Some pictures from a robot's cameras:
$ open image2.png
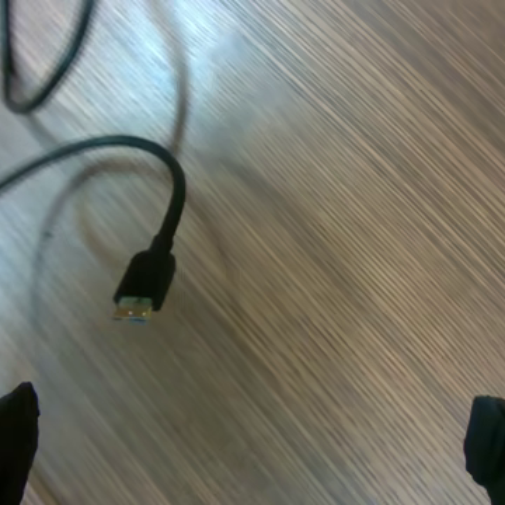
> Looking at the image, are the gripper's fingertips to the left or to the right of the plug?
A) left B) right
B
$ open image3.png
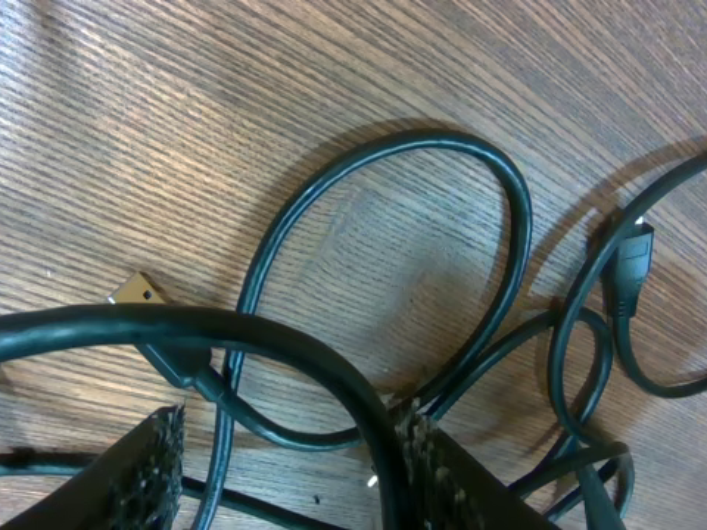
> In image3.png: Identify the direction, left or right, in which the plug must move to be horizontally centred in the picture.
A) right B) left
B
